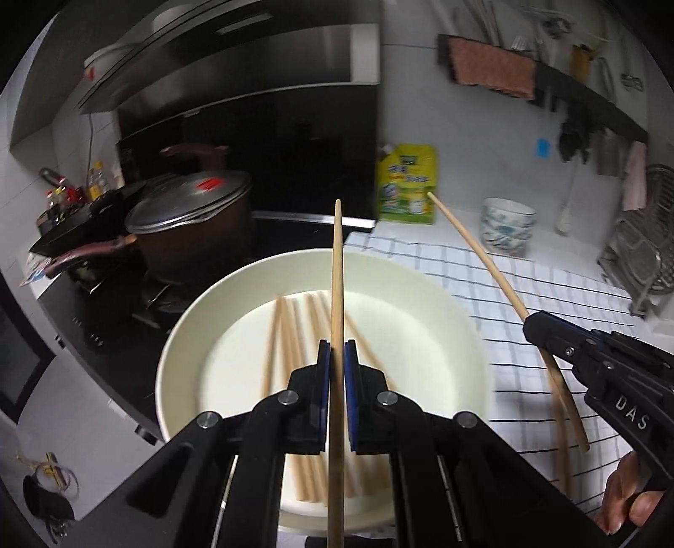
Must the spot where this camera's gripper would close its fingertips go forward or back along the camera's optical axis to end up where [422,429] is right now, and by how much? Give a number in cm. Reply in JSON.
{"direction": "back", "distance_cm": 6.7}

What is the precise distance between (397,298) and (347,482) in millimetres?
211

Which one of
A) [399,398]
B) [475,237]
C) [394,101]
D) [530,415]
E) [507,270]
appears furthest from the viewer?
[475,237]

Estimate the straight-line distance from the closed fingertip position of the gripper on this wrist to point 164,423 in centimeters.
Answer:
14.5

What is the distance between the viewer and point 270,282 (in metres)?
0.31

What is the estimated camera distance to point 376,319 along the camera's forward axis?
29.7 centimetres

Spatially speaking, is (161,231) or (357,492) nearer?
(357,492)

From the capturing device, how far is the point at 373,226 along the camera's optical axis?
53.1 cm

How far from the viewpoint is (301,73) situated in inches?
14.51

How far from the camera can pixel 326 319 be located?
0.30 m

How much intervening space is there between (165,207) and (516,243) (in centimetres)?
56.4

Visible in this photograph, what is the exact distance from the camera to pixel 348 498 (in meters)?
0.15

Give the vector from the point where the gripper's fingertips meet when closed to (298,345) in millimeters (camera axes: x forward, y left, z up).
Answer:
(136, 40, -31)

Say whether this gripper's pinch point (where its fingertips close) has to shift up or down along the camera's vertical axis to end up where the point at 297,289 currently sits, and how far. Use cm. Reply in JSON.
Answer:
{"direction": "up", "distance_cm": 2.6}

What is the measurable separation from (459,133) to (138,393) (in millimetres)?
707

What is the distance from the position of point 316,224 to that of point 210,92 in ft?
1.37

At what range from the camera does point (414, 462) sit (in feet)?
0.17

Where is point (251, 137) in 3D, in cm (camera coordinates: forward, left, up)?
(47.6, 18.6, 31.6)

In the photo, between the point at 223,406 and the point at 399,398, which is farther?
the point at 223,406

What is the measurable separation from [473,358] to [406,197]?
408mm

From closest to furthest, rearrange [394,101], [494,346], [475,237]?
[494,346], [394,101], [475,237]

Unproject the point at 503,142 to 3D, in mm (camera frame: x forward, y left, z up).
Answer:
(405, -355, 300)

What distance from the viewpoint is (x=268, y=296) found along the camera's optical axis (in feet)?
1.03

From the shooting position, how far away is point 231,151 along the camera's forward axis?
0.51 metres

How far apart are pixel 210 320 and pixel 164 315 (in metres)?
0.09

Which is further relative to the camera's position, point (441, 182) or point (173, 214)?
point (441, 182)

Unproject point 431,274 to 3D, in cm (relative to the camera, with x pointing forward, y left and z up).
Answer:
(39.6, -15.2, 1.4)
